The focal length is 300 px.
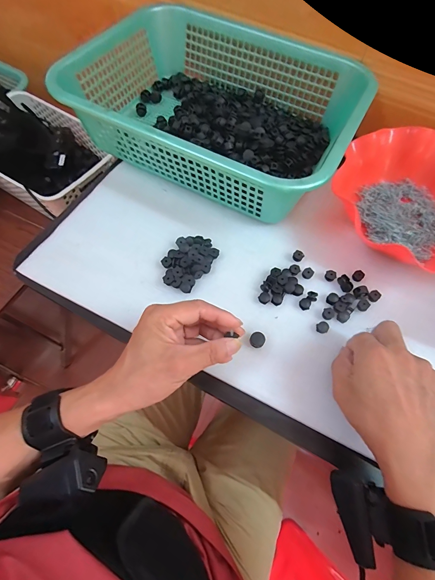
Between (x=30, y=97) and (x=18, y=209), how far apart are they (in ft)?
0.836

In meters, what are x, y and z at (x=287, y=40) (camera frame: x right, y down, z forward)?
(0.107, -0.379, 0.472)

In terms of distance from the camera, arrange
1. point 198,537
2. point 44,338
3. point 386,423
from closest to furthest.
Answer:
1. point 386,423
2. point 198,537
3. point 44,338

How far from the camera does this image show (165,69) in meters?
0.558

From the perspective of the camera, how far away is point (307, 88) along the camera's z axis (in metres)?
0.497

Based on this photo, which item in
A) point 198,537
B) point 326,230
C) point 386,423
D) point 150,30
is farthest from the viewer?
point 150,30

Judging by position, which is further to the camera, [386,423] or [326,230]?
[326,230]

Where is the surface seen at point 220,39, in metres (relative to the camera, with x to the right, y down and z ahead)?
(0.005, -0.413, 0.515)

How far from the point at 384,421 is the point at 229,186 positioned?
1.002 feet

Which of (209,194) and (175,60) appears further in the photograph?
(175,60)

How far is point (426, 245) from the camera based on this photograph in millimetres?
406

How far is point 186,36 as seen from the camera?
0.530 meters

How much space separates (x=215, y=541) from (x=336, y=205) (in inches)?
18.91

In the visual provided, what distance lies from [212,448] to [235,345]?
28.0cm

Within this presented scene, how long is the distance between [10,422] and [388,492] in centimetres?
32.5

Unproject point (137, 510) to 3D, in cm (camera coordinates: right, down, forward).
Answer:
(-8.2, 22.7, 30.5)

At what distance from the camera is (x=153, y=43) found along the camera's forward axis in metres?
0.525

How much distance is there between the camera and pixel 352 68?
44.4cm

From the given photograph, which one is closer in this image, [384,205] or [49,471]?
[49,471]

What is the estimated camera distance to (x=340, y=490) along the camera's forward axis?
267 millimetres

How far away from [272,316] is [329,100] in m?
0.376

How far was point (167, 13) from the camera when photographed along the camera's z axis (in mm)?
501

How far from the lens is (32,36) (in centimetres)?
98.6
